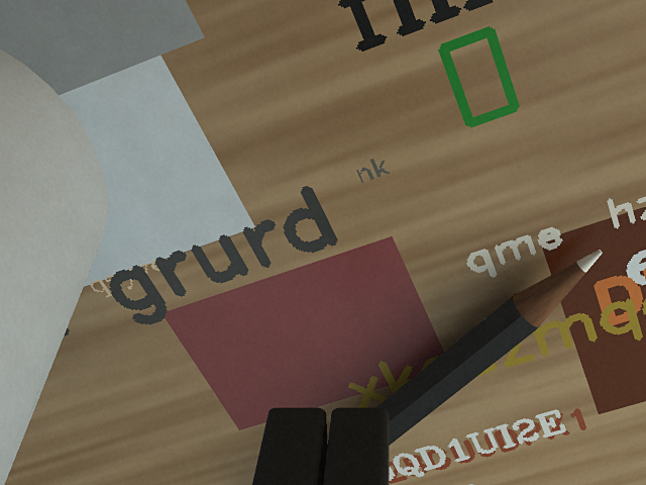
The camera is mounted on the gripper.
Q1. What is the depth gap between the gripper fingertips and the pencil at (480, 348), along the approach direction only? Report lengths in mm. No need to be exact. Answer in JSON.
A1. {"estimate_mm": 23}

Q2. How far ahead, along the approach direction, is point (511, 327) from the gripper fingers? Report lengths in mm. No need to be exact. Answer in JSON.
A2. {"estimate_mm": 23}

Q3. how much do i slide the jaws over and up or down so they're lined up on the pencil at (480, 348)
Report lengths in mm. No need to be exact. Answer in JSON. Positive means left and up.
A3. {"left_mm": -25, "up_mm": 1}

Q4. How should I move — left/right, up/down — so the gripper aims at point (511, 327)? Report lengths in mm. No need to be exact. Answer in JSON. Positive means left and up.
A4. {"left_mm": -30, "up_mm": 6}

Q5. Is the gripper going to be short of point (466, 397) even after moving 10 mm in the direction it points? Answer in JSON.
A5. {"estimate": true}

